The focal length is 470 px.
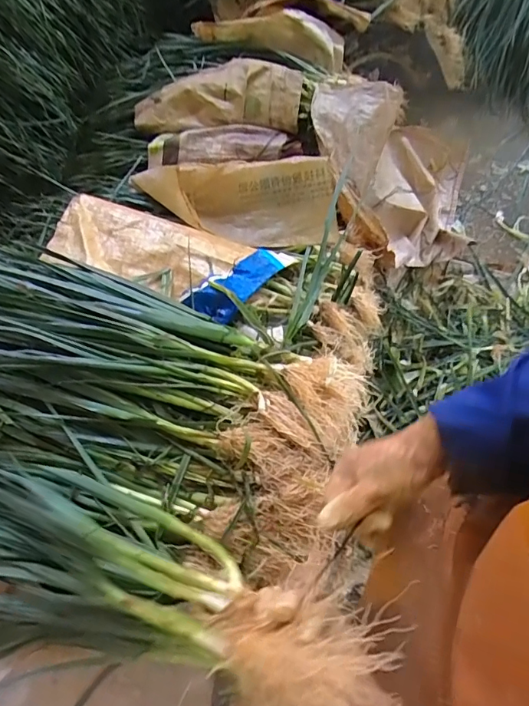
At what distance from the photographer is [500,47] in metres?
1.537

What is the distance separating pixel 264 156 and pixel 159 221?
0.394m

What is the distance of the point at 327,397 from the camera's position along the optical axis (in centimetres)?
73.5

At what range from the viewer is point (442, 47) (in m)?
1.405

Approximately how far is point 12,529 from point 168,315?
0.387m

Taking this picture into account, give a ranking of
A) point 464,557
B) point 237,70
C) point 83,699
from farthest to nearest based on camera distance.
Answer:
point 237,70, point 83,699, point 464,557

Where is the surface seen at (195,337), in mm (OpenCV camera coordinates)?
(-111, -25, 744)

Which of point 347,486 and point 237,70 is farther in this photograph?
point 237,70

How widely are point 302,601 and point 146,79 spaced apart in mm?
1357

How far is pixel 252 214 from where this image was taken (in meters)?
1.032

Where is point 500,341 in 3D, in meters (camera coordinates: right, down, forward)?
(0.673, -0.032, 1.328)

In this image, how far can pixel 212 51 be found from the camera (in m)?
1.217

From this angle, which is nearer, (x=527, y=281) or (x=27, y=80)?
(x=27, y=80)

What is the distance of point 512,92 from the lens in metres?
1.550

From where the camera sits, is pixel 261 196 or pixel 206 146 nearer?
pixel 261 196

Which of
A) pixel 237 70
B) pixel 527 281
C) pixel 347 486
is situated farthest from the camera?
pixel 527 281

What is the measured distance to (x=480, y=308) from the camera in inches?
53.26

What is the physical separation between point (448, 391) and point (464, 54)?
1.037 metres

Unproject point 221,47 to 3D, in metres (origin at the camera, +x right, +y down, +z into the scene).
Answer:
(-0.113, -0.795, 1.213)

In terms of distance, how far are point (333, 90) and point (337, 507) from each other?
1098 millimetres

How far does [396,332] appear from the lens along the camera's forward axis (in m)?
1.303

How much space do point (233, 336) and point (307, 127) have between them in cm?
68.9

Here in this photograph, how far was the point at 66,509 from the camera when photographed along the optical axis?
0.545 m
